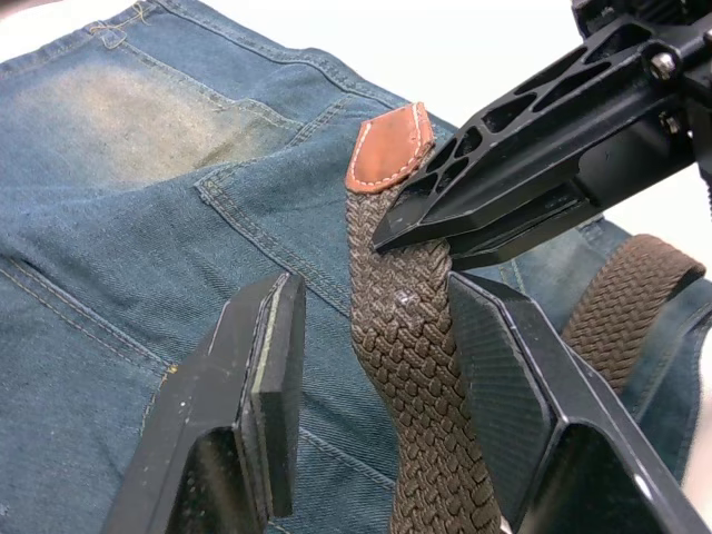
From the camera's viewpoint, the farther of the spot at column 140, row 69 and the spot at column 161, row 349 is the spot at column 140, row 69.
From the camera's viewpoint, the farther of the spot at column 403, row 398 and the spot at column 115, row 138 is the spot at column 115, row 138.
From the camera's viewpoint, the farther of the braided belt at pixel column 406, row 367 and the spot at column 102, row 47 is the spot at column 102, row 47.
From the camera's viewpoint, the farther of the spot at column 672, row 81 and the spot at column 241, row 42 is the spot at column 241, row 42.
